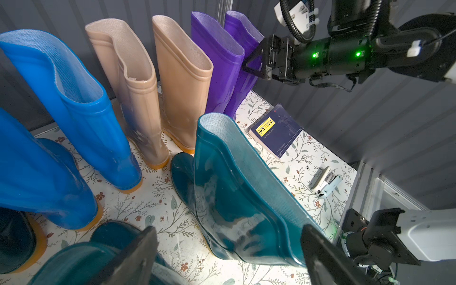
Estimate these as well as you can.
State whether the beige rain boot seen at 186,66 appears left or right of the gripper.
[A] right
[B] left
[B] left

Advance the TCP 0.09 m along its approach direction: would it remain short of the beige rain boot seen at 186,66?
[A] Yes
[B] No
[A] Yes

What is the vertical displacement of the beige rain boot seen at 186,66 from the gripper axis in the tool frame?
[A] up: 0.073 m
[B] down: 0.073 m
[A] up: 0.073 m

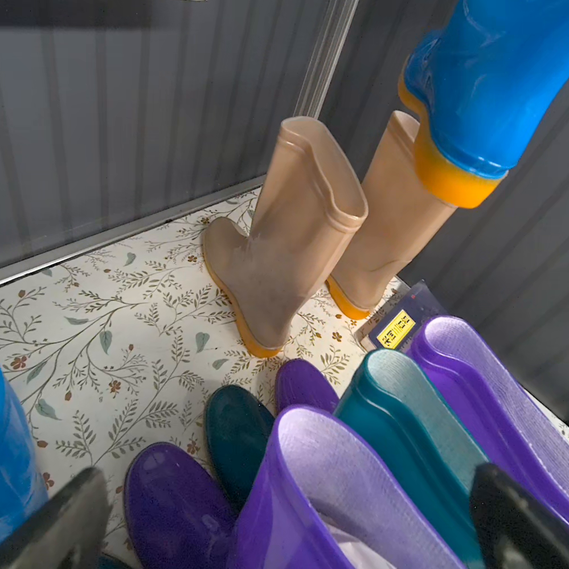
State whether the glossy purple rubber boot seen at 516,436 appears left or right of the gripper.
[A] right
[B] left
[A] right

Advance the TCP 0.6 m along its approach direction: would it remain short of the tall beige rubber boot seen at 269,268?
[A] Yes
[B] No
[B] No

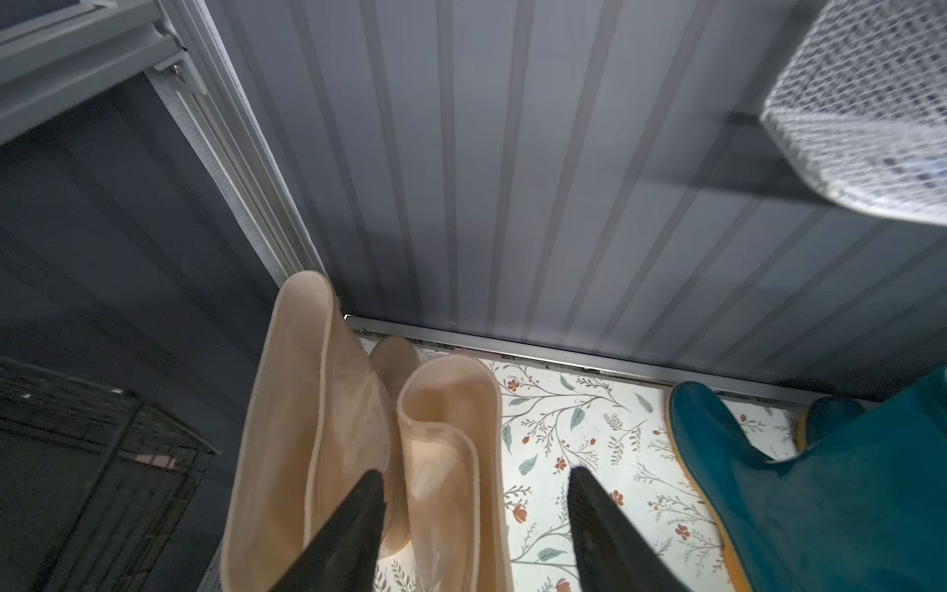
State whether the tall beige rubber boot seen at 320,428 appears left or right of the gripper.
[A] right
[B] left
[B] left

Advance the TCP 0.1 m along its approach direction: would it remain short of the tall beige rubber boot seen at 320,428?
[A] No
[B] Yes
[A] No

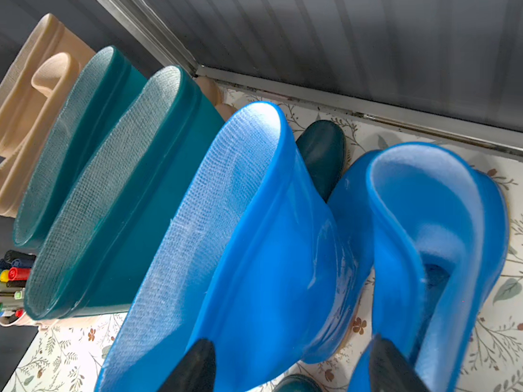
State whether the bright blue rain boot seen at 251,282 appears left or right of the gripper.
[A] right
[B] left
[B] left

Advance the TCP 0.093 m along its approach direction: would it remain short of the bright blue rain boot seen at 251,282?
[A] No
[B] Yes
[A] No

